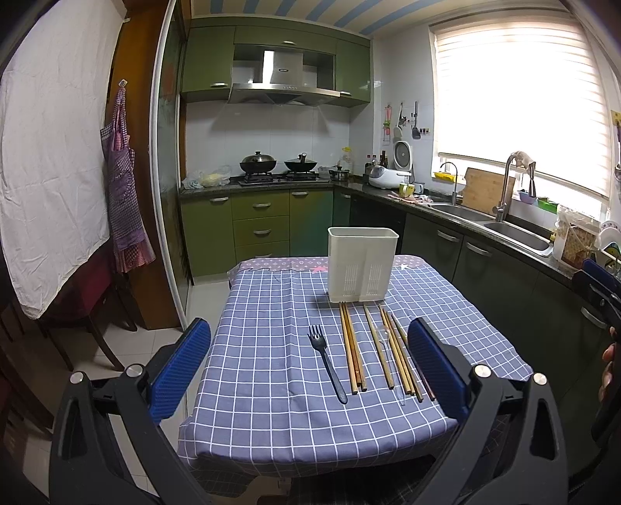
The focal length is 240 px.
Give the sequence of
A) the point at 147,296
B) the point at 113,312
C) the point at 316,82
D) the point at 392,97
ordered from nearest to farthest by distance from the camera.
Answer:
the point at 147,296
the point at 113,312
the point at 392,97
the point at 316,82

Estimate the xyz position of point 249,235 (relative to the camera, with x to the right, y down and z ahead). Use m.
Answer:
(-0.476, -0.152, 1.902)

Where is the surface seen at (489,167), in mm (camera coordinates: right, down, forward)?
(1205, -581, 1169)

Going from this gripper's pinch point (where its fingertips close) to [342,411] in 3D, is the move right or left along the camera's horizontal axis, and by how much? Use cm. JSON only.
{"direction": "right", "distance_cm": 4.7}

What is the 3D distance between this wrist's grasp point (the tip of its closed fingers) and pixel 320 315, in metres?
0.366

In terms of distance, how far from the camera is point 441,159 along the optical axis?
1541 mm

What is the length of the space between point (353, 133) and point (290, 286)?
229.9 centimetres

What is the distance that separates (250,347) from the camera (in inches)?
15.39

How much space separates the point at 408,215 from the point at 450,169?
0.680m

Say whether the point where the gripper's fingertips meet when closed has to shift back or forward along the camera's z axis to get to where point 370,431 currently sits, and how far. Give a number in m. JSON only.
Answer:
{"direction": "forward", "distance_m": 0.110}

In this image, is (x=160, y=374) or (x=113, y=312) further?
(x=113, y=312)

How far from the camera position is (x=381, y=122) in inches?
78.67

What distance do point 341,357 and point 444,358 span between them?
1.087 feet

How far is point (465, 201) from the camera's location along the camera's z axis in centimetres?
130.0

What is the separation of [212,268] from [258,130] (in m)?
1.373

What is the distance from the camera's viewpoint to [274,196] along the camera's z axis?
184.8 cm

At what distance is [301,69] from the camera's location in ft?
5.568

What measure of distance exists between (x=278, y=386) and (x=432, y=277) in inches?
21.02

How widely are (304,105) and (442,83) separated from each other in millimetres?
1391

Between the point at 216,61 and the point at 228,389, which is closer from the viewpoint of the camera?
the point at 228,389

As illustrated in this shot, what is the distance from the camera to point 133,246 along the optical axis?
1047mm

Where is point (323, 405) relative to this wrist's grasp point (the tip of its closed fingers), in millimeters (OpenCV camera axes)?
(22, 175, 154)

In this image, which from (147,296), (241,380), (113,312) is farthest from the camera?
(113,312)

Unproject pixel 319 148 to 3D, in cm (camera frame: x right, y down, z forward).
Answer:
(12.0, -112.7, 236.5)

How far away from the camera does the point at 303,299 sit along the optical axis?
53.7cm

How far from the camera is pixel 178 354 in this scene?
0.078m

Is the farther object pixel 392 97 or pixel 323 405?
pixel 392 97
